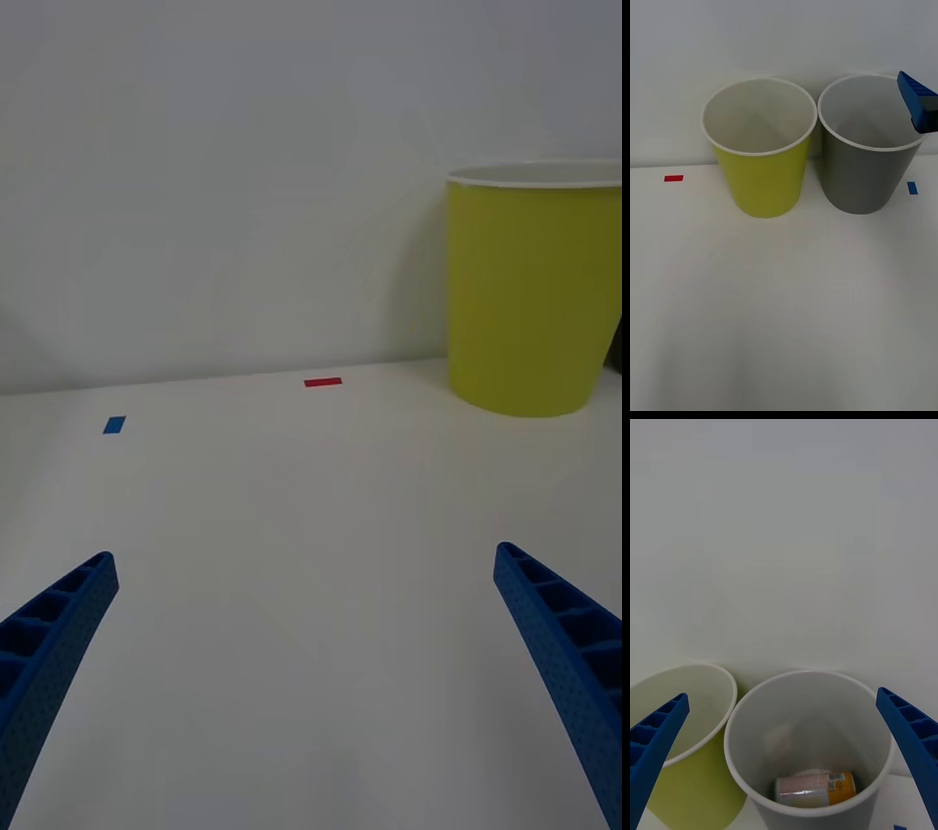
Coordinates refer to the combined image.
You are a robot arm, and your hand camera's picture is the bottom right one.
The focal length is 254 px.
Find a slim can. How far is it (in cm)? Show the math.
Pixel: (816, 786)
Opposite edges: (775, 794), (854, 787)
Apparent size = sqrt((854 - 775)**2 + (794 - 787)**2) = 79 px
Real size ~ 12.1 cm
Distance from the camera = focal length * real size / apparent size = 254 * 12.1 / 79 = 38.9 cm
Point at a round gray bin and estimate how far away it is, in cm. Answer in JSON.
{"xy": [751, 778], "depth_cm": 34.6}
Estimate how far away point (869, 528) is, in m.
0.291
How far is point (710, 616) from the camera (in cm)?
40.7
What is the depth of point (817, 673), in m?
0.398
